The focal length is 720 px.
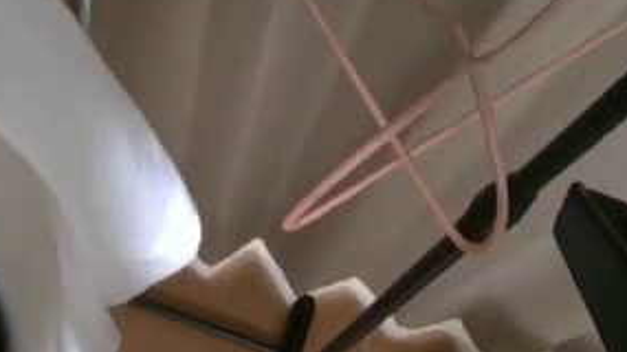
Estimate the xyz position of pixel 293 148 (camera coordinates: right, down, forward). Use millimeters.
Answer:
(-29, -36, 1020)

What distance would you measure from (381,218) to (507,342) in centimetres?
39.6

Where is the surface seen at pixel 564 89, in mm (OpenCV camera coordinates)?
(262, -89, 793)

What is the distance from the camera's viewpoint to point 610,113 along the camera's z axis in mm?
410

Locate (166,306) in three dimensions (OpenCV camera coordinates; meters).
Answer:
(-0.268, 0.238, 1.269)

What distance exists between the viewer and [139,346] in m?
1.226

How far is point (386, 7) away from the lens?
747 millimetres

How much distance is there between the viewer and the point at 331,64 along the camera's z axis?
85.7cm

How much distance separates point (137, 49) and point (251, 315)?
0.629 metres

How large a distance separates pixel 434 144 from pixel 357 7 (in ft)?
0.667

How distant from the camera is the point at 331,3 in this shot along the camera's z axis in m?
0.748

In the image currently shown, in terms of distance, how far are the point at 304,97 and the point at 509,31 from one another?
0.983 ft

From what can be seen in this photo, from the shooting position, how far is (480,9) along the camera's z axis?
0.658 metres

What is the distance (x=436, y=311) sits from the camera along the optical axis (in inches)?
48.25

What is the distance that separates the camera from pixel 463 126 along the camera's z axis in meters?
0.857

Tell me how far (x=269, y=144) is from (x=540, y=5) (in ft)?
1.403

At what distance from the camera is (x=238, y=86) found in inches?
32.79
